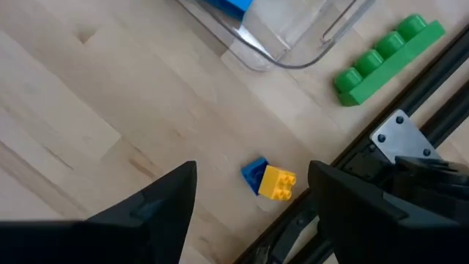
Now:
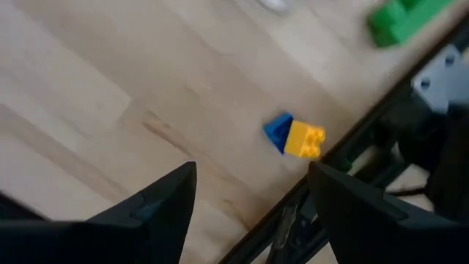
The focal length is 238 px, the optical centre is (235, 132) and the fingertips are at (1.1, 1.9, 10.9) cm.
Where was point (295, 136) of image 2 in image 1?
[269, 179]
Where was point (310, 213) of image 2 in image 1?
[281, 254]
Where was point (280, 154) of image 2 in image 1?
[255, 195]
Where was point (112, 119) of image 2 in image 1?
[99, 154]
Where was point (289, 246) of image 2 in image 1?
out of view
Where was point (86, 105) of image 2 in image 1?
[76, 139]
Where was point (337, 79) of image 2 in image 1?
[308, 130]
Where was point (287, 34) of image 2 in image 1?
[264, 88]
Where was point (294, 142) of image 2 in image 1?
[267, 185]
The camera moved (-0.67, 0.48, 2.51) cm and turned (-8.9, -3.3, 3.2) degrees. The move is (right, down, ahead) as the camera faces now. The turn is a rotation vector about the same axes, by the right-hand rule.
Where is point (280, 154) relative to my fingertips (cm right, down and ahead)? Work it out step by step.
Match in image 1: (255, 195)
Lens distortion: small
With the camera's turn undone = (255, 195) rotated by (8.9, 3.3, -3.2) degrees = (271, 155)
Shift in x = 271 - 280 = -9 px, too small to triangulate
Depth by eye ~ 27.8 cm
Right of the camera = (x - centre x) * depth / focal length = (280 - 235) * 27.8 / 238 = 5.3 cm
Down from the camera = (y - centre y) * depth / focal length = (154 - 132) * 27.8 / 238 = 2.6 cm
Offset = (right, down, depth) - fingertips = (5.3, 2.6, 27.8) - (1.1, 1.9, 10.9) = (4.2, 0.7, 16.9) cm
Would the fingertips close on that exact spot? no
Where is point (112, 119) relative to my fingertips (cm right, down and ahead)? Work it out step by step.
Match in image 1: (99, 154)
Lens distortion: small
With the camera's turn undone = (99, 154) rotated by (8.9, 3.3, -3.2) degrees = (118, 124)
Shift in x = 118 - 112 = 6 px, too small to triangulate
Depth by eye ~ 25.8 cm
Right of the camera = (x - centre x) * depth / focal length = (112 - 235) * 25.8 / 238 = -13.3 cm
Down from the camera = (y - centre y) * depth / focal length = (119 - 132) * 25.8 / 238 = -1.4 cm
Offset = (right, down, depth) - fingertips = (-13.3, -1.4, 25.8) - (1.1, 1.9, 10.9) = (-14.4, -3.3, 14.9) cm
Would the fingertips close on that exact spot? no
